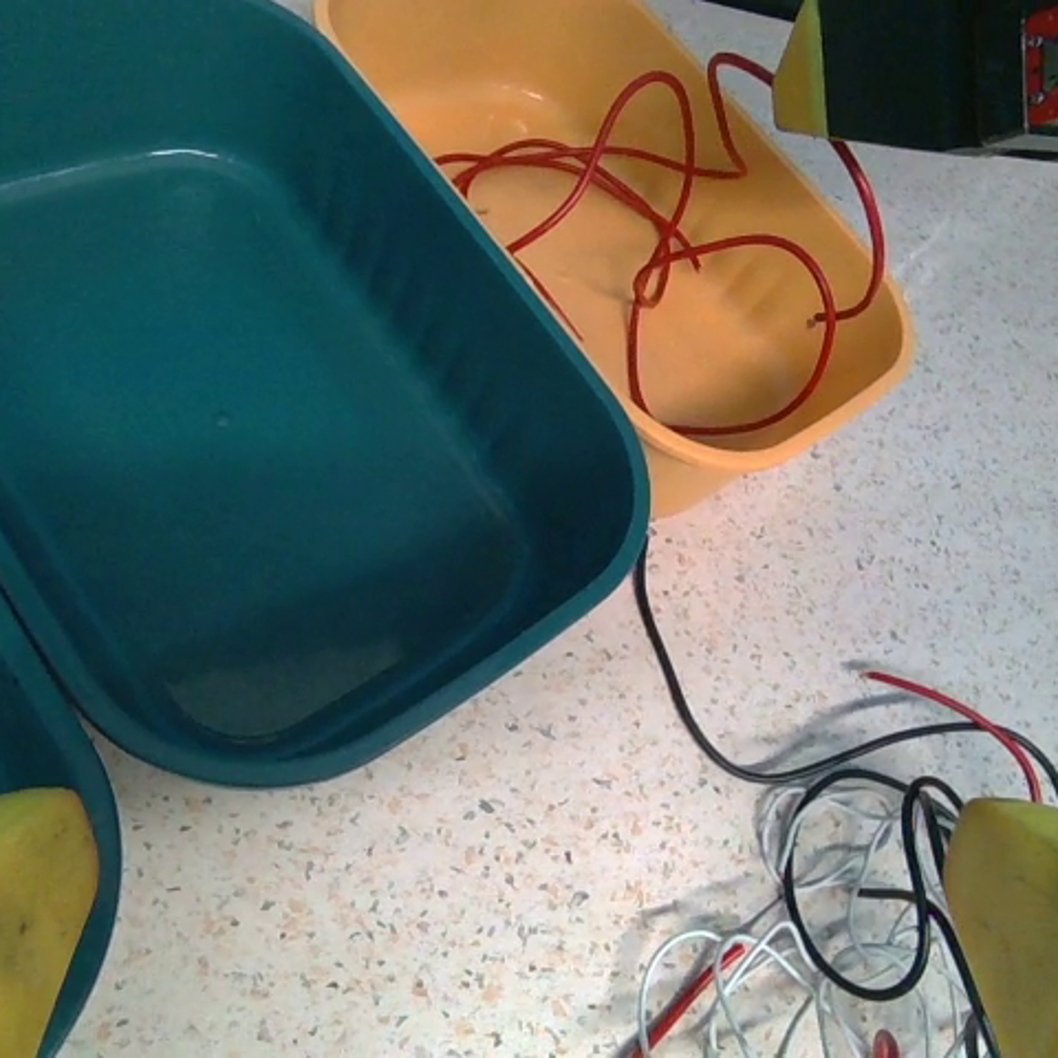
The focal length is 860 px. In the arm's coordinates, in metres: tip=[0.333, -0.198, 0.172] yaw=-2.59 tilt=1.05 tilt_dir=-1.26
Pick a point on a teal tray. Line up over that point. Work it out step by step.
Teal tray: pixel (241, 397)
Spot straight below the gripper: (290, 946)
Offset right in the picture ≈ -0.040 m
Offset up in the picture ≈ 0.163 m
Picture right, in the arm's axes = (cos(yaw), sin(yaw)) = (cos(-2.59), sin(-2.59)) = (-0.852, -0.524)
Picture up, in the arm's axes = (-sin(yaw), cos(yaw)) = (0.524, -0.852)
Move = offset right · picture right + offset up · picture up = -0.040 · (-0.852, -0.524) + 0.163 · (0.524, -0.852) = (0.119, -0.118) m
New position = tip + move = (0.333, -0.198) + (0.119, -0.118) = (0.452, -0.316) m
Length of the move = √(0.119² + (-0.118)²) = 0.168 m
Lined up to begin with (within 0.02 m)? 0.168 ≥ 0.02, so no
